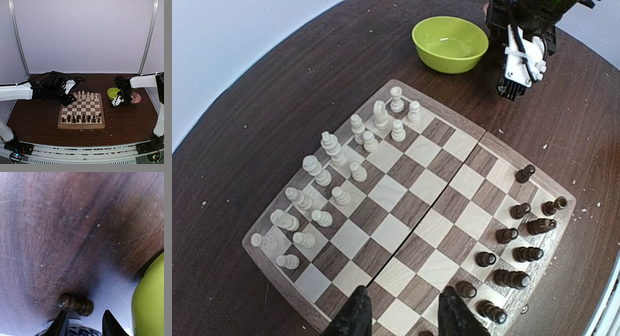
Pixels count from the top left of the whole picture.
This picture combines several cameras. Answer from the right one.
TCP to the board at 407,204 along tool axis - 141 millimetres
